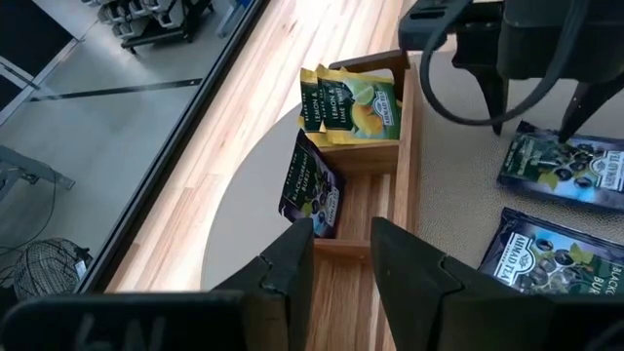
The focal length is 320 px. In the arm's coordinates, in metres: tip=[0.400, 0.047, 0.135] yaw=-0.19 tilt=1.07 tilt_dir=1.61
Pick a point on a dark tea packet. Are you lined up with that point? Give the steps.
Dark tea packet: at (547, 258)
Where the gripper would land, going straight down: (407, 325)
Offset right in the picture ≈ 0.091 m
Offset up in the picture ≈ 0.029 m
Picture right, in the arm's axes = (cos(yaw), sin(yaw)) = (cos(-0.19), sin(-0.19)) = (0.982, -0.189)
Picture up, in the arm's axes = (-sin(yaw), cos(yaw)) = (0.189, 0.982)
Move = offset right × picture right + offset up × picture up = 0.091 × (0.982, -0.189) + 0.029 × (0.189, 0.982) = (0.095, 0.011) m
New position = tip + move = (0.400, 0.047) + (0.095, 0.011) = (0.495, 0.058) m
Distance to move = √(0.095² + 0.011²) = 0.096 m
Lined up (within 0.02 m)? 0.096 ≥ 0.02, so no
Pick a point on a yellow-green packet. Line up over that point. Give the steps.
Yellow-green packet: at (361, 111)
Where the gripper would land, going straight down: (407, 325)
Offset right in the picture ≈ 0.000 m
Offset up in the picture ≈ 0.145 m
Picture right, in the arm's axes = (cos(yaw), sin(yaw)) = (cos(-0.19), sin(-0.19)) = (0.982, -0.189)
Picture up, in the arm's axes = (-sin(yaw), cos(yaw)) = (0.189, 0.982)
Move = offset right × picture right + offset up × picture up = 0.000 × (0.982, -0.189) + 0.145 × (0.189, 0.982) = (0.027, 0.142) m
New position = tip + move = (0.400, 0.047) + (0.027, 0.142) = (0.427, 0.189) m
Distance to move = √(0.027² + 0.142²) = 0.145 m
Lined up already (within 0.02 m)? 0.145 ≥ 0.02, so no
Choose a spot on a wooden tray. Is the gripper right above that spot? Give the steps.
Wooden tray: at (377, 166)
Where the gripper would land, going straight down: (407, 325)
Offset right in the picture ≈ 0.000 m
Offset up in the picture ≈ 0.119 m
Picture right, in the arm's axes = (cos(yaw), sin(yaw)) = (cos(-0.19), sin(-0.19)) = (0.982, -0.189)
Picture up, in the arm's axes = (-sin(yaw), cos(yaw)) = (0.189, 0.982)
Move = offset right × picture right + offset up × picture up = 0.000 × (0.982, -0.189) + 0.119 × (0.189, 0.982) = (0.022, 0.117) m
New position = tip + move = (0.400, 0.047) + (0.022, 0.117) = (0.422, 0.164) m
Distance to move = √(0.022² + 0.117²) = 0.119 m
Lined up (within 0.02 m)? 0.119 ≥ 0.02, so no
